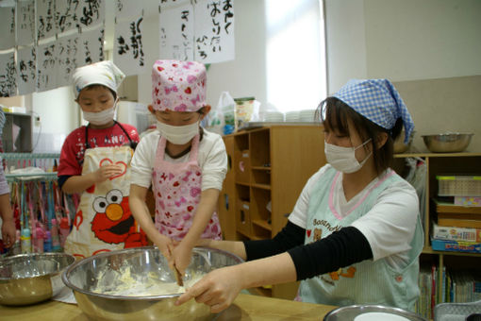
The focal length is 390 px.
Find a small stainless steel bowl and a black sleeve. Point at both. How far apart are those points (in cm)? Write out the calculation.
Small stainless steel bowl: pixel (447, 142), depth ≈ 181.2 cm
Black sleeve: pixel (330, 253), depth ≈ 91.2 cm
Difference across the image ≈ 80.2 cm
Depth difference = 181.2 − 91.2 = 90.0 cm
Straight-line distance = √(difference across the image² + depth difference²) = √(80.2² + 90.0²) = 120.5 cm
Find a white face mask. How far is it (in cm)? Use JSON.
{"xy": [344, 158], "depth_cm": 107.6}
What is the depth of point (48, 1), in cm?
167.8
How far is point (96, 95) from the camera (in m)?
1.348
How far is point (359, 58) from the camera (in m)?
2.279
